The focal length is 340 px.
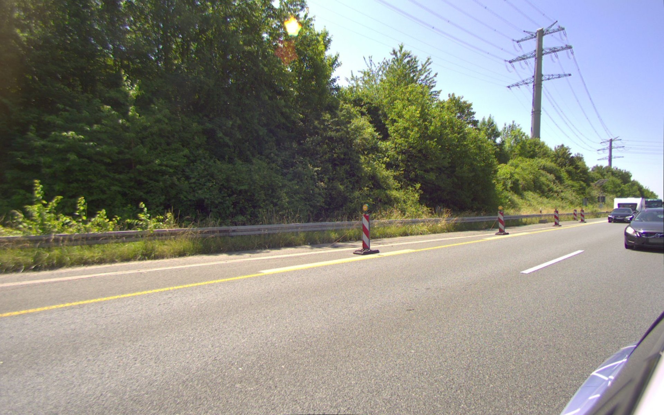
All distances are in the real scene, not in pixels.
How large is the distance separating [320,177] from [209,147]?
5.67 metres

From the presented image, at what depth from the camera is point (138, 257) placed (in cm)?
928

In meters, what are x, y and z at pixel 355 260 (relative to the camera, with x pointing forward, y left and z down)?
(9.17, -0.74, 1.45)

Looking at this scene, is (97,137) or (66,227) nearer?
(66,227)

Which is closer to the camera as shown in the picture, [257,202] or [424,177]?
[257,202]

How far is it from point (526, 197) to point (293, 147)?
3219cm

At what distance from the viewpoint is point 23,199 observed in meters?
10.9

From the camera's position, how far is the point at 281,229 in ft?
41.5

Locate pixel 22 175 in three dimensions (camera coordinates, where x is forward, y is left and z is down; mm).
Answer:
(11169, 9928, -866)

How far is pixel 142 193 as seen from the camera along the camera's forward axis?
13.5m

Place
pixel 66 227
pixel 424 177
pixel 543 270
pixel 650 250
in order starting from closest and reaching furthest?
1. pixel 543 270
2. pixel 66 227
3. pixel 650 250
4. pixel 424 177

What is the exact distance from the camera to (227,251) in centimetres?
1092

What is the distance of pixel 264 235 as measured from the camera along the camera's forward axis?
41.0ft

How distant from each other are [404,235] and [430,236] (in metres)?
1.22

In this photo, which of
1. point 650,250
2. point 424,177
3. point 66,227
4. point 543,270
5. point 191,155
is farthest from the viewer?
point 424,177

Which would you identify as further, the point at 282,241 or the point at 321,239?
the point at 321,239

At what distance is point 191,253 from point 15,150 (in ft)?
25.8

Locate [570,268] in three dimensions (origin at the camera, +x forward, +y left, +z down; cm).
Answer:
(810, -572, 147)

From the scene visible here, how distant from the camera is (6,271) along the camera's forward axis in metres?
7.48

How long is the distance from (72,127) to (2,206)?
3.55 meters

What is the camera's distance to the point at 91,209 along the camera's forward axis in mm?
12261

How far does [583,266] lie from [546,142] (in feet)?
245

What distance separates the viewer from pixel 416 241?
13950 millimetres
